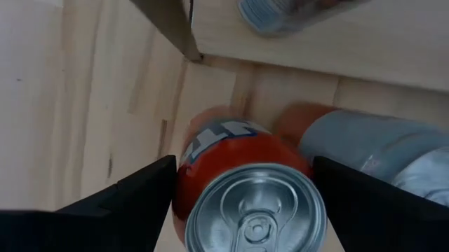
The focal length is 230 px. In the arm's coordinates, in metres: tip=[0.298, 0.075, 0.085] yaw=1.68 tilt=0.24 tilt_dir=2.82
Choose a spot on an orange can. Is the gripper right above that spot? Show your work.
Orange can: pixel (245, 203)
Going straight down, the gripper lands at: (246, 167)
Offset right in the image ≈ -0.006 m
Offset up in the image ≈ -0.004 m
Image right, in the arm's axes = (cos(yaw), sin(yaw)) = (cos(1.68), sin(1.68)) = (-0.109, 0.994)
Image up, in the arm's axes = (-sin(yaw), cos(yaw)) = (-0.994, -0.109)
Move = offset right × image right + offset up × image up = -0.006 × (-0.109, 0.994) + (-0.004) × (-0.994, -0.109) = (0.005, -0.006) m
New position = tip + move = (0.298, 0.075) + (0.005, -0.006) = (0.303, 0.069) m
Length of the move = √(0.005² + (-0.006)²) = 0.008 m
Lined up (within 0.02 m)? 0.008 < 0.02, so yes
